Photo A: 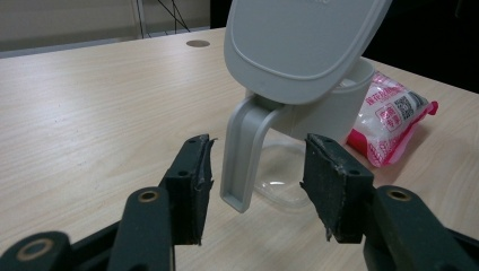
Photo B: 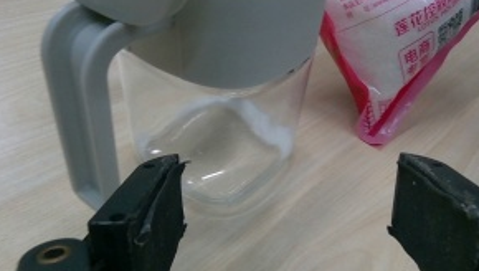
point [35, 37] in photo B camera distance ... 10.8 inches.
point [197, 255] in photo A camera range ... 6.2 inches.
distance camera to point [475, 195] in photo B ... 2.8 inches.
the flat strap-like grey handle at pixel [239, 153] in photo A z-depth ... 5.5 inches.
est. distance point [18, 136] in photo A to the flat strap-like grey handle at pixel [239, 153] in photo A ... 9.4 inches.
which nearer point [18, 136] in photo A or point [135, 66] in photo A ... Point [18, 136] in photo A.
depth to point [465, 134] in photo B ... 9.3 inches.
